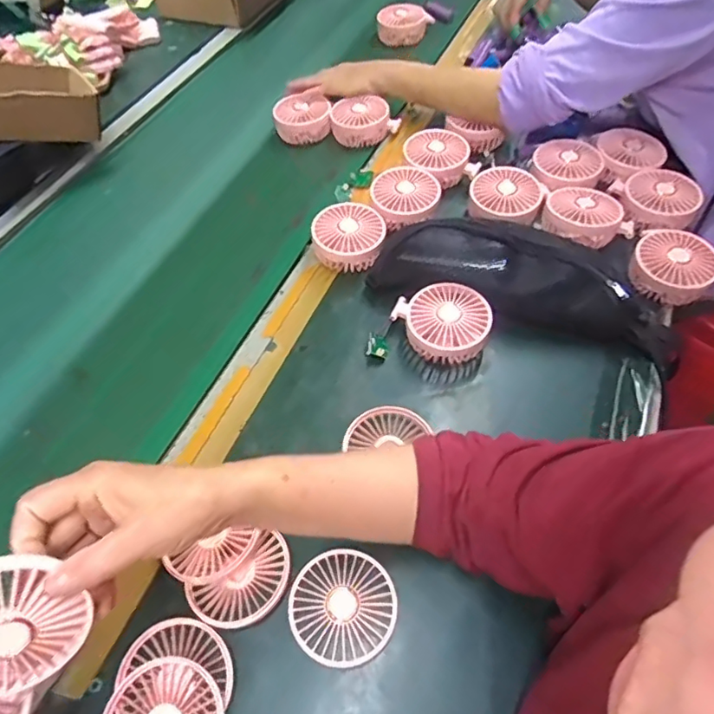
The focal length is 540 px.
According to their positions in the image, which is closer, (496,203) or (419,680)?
(419,680)

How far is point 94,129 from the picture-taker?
805mm

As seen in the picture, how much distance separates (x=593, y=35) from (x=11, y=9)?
1163 mm

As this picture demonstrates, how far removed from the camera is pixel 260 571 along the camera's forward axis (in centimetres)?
46.1

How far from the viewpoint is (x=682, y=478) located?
240 mm

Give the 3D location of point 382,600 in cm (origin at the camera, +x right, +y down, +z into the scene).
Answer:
(2.1, 20.1, 44.7)

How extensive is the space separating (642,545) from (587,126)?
69.8 centimetres

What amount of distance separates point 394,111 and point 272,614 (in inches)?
28.41

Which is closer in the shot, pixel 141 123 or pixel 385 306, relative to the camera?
pixel 385 306

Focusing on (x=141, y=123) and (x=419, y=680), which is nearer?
(x=419, y=680)

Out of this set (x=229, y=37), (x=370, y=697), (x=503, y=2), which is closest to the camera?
(x=370, y=697)

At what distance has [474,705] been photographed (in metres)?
0.410

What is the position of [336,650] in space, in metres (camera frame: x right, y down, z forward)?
(-0.016, 0.232, 0.429)

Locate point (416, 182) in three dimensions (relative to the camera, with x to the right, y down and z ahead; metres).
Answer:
(0.075, -0.221, 0.684)

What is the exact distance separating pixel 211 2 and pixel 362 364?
892mm

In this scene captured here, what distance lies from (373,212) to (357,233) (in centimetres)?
3.9

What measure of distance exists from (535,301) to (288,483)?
35.0 centimetres

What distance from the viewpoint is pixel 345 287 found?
25.84 inches

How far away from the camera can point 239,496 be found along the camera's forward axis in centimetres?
35.0

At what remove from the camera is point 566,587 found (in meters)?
0.316

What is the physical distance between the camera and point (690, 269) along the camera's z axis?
590 millimetres

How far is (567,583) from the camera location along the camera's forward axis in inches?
12.33

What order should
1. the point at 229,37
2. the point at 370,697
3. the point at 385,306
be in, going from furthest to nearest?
the point at 229,37 → the point at 385,306 → the point at 370,697
